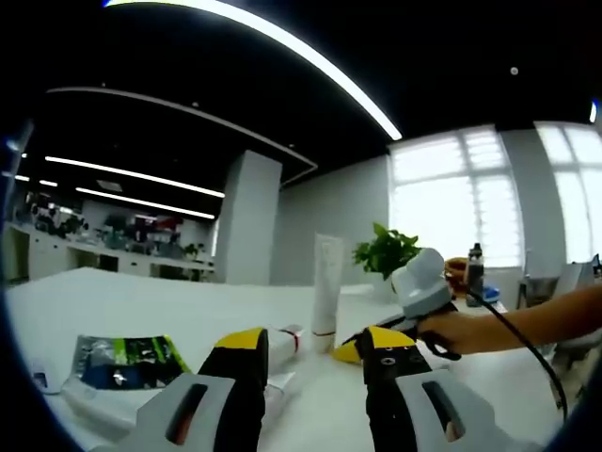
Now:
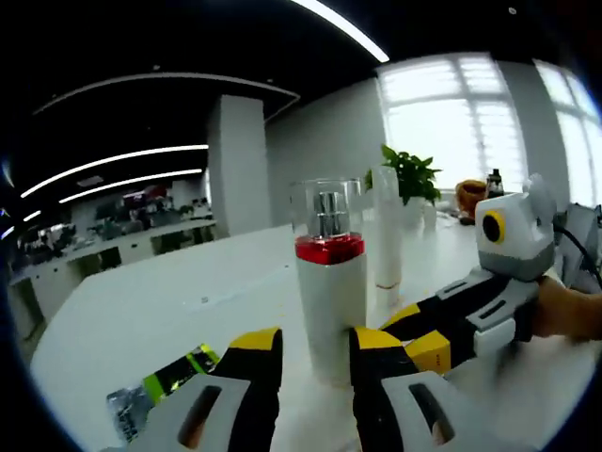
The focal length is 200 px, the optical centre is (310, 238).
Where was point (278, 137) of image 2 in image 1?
[290, 202]
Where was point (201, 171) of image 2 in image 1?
[213, 218]
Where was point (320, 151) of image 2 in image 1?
[326, 222]
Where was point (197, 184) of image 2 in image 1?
[206, 229]
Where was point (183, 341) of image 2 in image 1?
[154, 331]
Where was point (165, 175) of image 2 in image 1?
[179, 210]
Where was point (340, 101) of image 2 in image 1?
[352, 175]
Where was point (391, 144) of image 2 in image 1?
[393, 223]
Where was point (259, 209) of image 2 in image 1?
[258, 267]
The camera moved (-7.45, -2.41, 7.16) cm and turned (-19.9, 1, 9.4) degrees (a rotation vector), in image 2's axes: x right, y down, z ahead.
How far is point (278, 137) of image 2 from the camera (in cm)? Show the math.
Match in image 1: (290, 202)
Lens distortion: too large to triangulate
Depth ≈ 345.4 cm
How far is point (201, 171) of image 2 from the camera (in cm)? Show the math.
Match in image 1: (213, 218)
Lens distortion: too large to triangulate
Depth ≈ 432.9 cm
